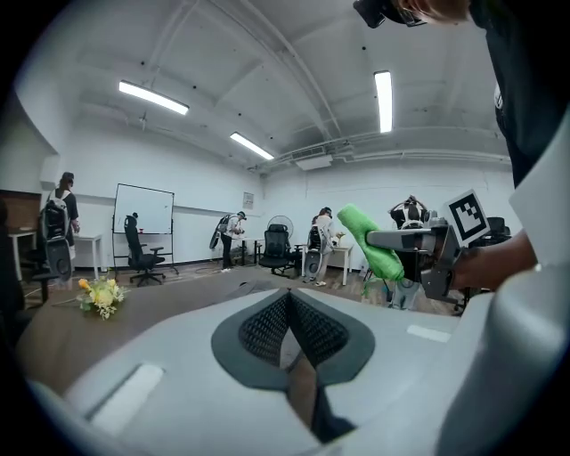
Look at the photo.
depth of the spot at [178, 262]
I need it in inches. 101.9 in
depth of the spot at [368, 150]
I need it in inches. 106.2 in
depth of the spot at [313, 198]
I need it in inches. 146.9 in
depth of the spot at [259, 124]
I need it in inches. 99.8 in
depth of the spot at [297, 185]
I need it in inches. 158.5 in
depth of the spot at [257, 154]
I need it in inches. 141.6 in
